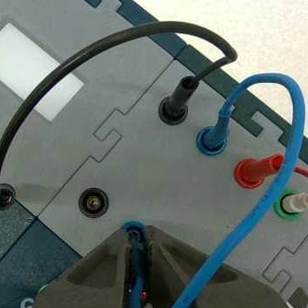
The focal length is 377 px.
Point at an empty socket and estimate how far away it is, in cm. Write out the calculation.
Pixel: (93, 200)
Endpoints: (79, 202), (108, 202)
Span in the image = 108 - 79 = 29 px
Physical span: about 1.3 cm
Depth = focal length * physical span / span in the image = 377 * 1.3 / 29 = 16.9 cm
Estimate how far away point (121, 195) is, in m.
0.169
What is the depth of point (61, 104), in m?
0.175
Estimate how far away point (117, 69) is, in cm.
17.7
